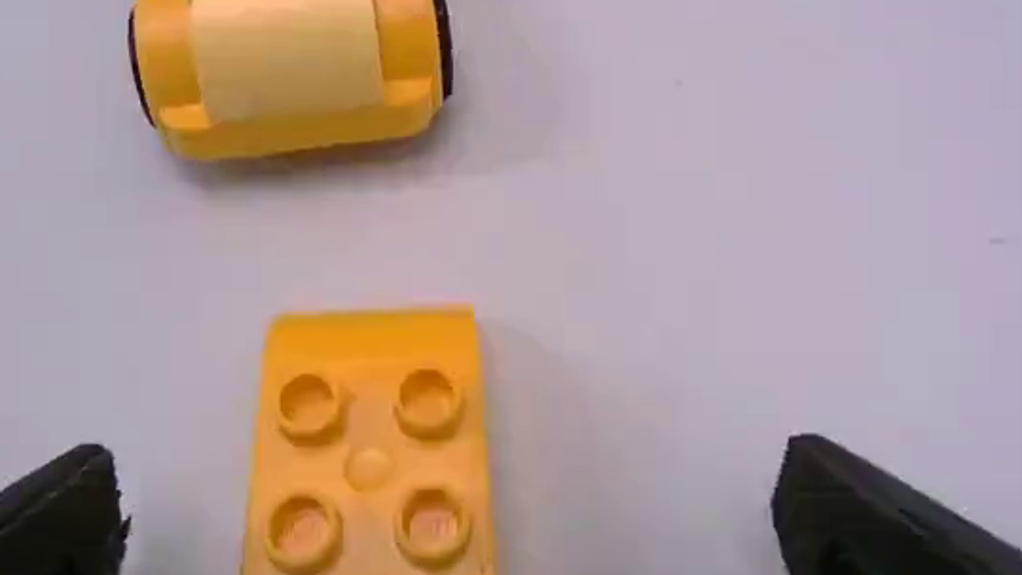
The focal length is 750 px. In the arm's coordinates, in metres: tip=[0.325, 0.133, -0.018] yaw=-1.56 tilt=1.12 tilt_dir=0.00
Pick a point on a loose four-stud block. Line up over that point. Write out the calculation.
Loose four-stud block: at (370, 507)
Going straight down, the gripper lands at: (451, 482)
Offset right in the image ≈ -0.010 m
Offset up in the image ≈ -0.004 m
Image right, in the arm's axes = (cos(yaw), sin(yaw)) = (cos(-1.56), sin(-1.56)) = (0.011, -1.000)
Image up, in the arm's axes = (-sin(yaw), cos(yaw)) = (1.000, 0.011)
Move = offset right · image right + offset up · image up = -0.010 · (0.011, -1.000) + (-0.004) · (1.000, 0.011) = (-0.004, 0.010) m
Target = tip + move = (0.325, 0.133) + (-0.004, 0.010) = (0.321, 0.143) m
Length of the move = √((-0.004)² + 0.010²) = 0.011 m
Already lined up (within 0.02 m)? 0.011 < 0.02, so yes
